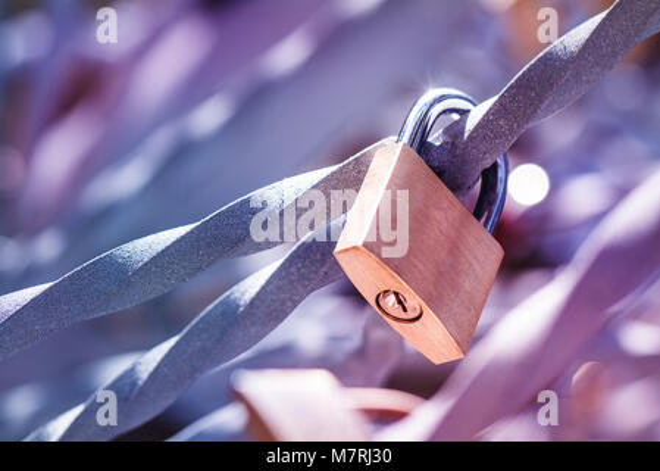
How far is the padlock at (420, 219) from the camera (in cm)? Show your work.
Edges: (475, 101), (388, 325)
True span ≈ 5.9 cm
Span in pixels = sqrt((475 - 388)^2 + (325 - 101)^2) = 240 px
Focal length ≈ 1810 px
Depth = focal length * true span / span in pixels = 1810 * 5.9 / 240 = 44.5 cm
